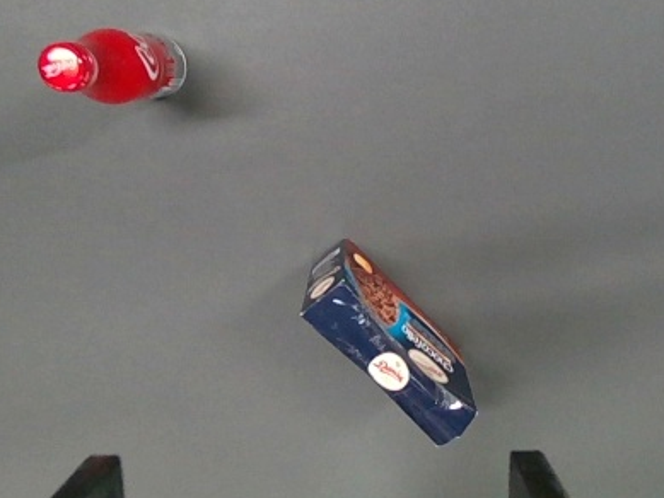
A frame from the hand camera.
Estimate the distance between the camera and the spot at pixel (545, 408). 60.3 cm.
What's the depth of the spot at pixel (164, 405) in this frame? 61.6 cm.
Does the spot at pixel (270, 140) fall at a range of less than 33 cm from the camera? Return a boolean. False
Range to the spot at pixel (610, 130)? 51.9 cm.
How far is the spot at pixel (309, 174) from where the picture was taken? 54.3 cm.
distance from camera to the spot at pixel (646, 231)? 54.5 cm.
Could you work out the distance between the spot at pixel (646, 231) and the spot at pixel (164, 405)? 45.2 cm.
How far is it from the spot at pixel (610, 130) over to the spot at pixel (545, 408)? 25.7 cm.
